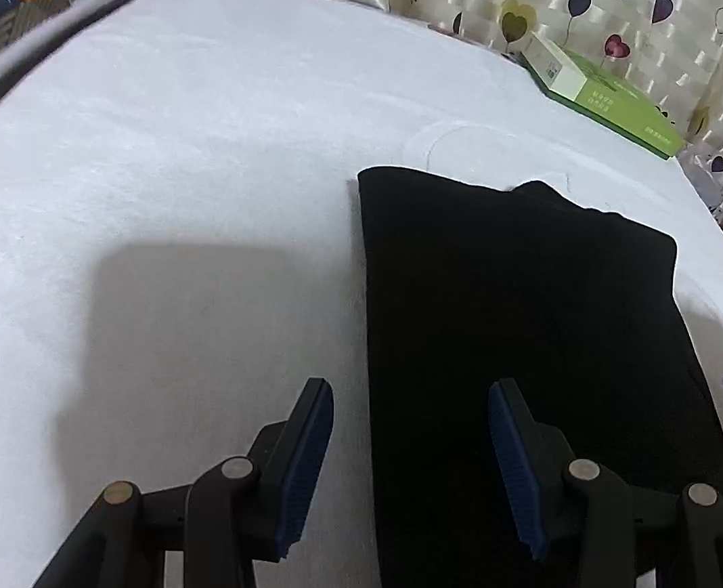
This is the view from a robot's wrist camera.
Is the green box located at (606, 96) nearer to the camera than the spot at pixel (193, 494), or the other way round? The spot at pixel (193, 494)
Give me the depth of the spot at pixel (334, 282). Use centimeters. 17.5 cm
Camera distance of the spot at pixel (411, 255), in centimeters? 18.3 cm
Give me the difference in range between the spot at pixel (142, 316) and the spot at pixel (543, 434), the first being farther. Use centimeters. 5.4 cm
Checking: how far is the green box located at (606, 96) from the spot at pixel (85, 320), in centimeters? 54.4 cm
